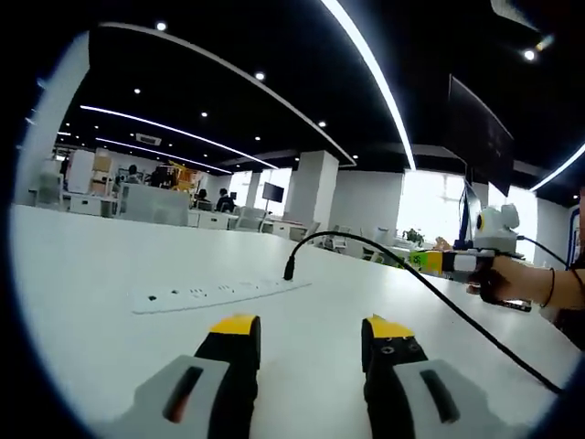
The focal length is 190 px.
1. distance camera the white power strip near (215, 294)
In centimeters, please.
21.0 centimeters
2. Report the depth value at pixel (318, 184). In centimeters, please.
423.1 centimeters
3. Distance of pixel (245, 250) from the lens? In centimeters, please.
52.1 centimeters
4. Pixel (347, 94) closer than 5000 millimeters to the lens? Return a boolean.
true
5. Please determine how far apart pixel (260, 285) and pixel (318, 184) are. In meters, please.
4.091 meters
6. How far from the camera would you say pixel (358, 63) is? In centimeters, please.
176.3 centimeters
